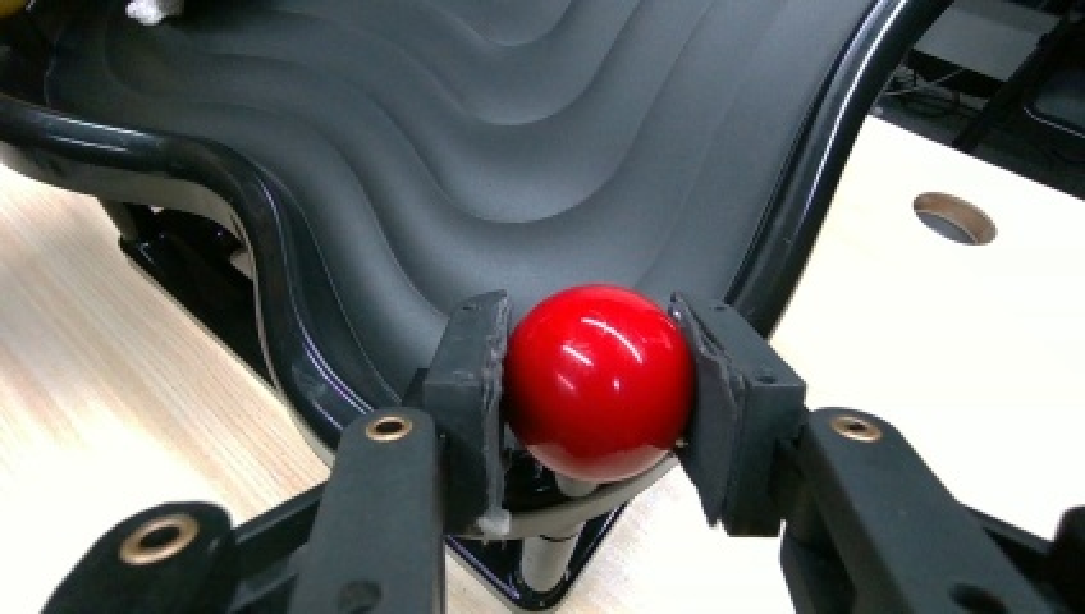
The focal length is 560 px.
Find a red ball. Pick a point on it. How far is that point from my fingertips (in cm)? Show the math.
Where the fingertips would meet: pixel (585, 349), depth ≈ 11.2 cm
Red ball: pixel (597, 362), depth ≈ 8.5 cm
Forward = object depth - fingertip depth = 8.5 - 11.2 = -2.7 cm
Right of the fingertips ≈ 0.0 cm
Down from the fingertips ≈ 0.0 cm
Straight-line distance = sqrt(forward^2 + right^2 + down^2) = sqrt((-2.7)^2 + 0.0^2 + 0.0^2) = 2.7 cm
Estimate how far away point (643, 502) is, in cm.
22.4
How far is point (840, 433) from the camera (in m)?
0.068
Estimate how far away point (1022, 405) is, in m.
0.266
